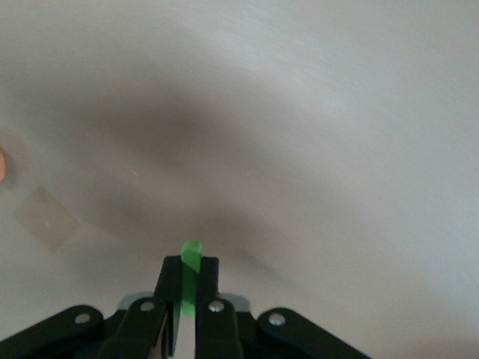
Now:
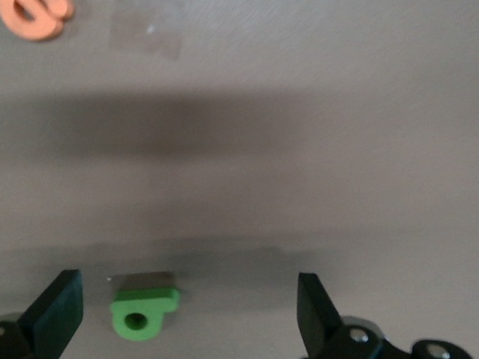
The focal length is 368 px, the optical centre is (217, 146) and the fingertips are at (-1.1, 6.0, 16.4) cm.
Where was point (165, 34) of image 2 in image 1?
[53, 232]
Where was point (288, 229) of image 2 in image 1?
out of view
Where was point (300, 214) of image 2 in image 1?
out of view
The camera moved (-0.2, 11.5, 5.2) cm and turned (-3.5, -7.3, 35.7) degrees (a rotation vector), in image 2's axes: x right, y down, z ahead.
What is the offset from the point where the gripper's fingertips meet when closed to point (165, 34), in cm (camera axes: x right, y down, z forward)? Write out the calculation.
Same point in image 1: (53, 232)
Lens distortion: small
Without the rotation = (53, 232) rotated by (3.5, 7.3, -35.7) degrees = (175, 269)
Disparity in y = 269 - 34 = 235 px
Pixels from centre = 269 - 146 = 123 px
Depth = (focal length * move down - pixels from centre * move ahead) / disparity = (368 * 11.5 - 123 * 5.2) / 235 = (4232 - 639.6) / 235 = 3592.4 / 235 = 15.3 cm
Right of the camera = (x - centre x) * depth / focal length = (165 - 217) * 15.3 / 368 = -2.2 cm
Down from the camera = (y - centre y) * depth / focal length = (34 - 146) * 15.3 / 368 = -4.7 cm
Offset = (right, down, depth) - fingertips = (-2.2, -4.7, 15.3) - (-1.1, 6.0, 16.4) = (-1.1, -10.7, -1.1) cm
Between the fingers? no
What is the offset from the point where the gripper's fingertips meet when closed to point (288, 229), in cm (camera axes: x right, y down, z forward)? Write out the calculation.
Same point in image 1: out of view, so can't triangulate
Estimated depth ~ 17.4 cm
Right of the camera = (x - centre x) * depth / focal length = (288 - 217) * 17.4 / 368 = 3.4 cm
Down from the camera = (y - centre y) * depth / focal length = (229 - 146) * 17.4 / 368 = 3.9 cm
Offset = (right, down, depth) - fingertips = (3.4, 3.9, 17.4) - (-1.1, 6.0, 16.4) = (4.5, -2.1, 1.0) cm
Between the fingers? no
